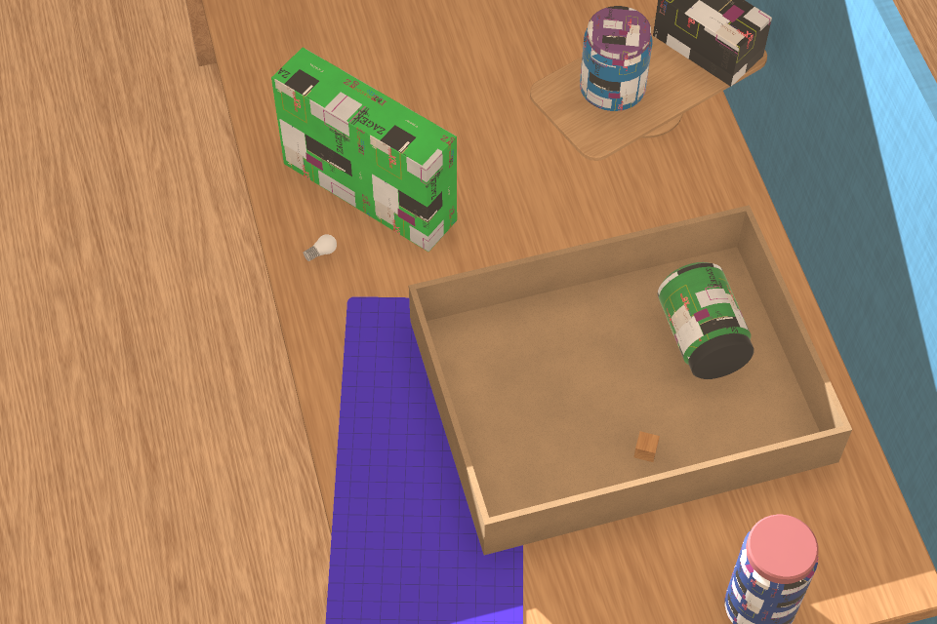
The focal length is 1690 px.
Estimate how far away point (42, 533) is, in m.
2.44
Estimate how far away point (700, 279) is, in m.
1.86
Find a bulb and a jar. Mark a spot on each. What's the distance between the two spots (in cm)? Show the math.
Bulb: at (321, 248), depth ≈ 195.6 cm
Jar: at (772, 571), depth ≈ 159.9 cm
Difference in the image plane ≈ 55.9 cm
Depth difference = 195.6 − 159.9 = 35.7 cm
Total distance = √(difference in the image plane² + depth difference²) = √(55.9² + 35.7²) = 66.3 cm
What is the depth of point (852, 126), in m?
1.88
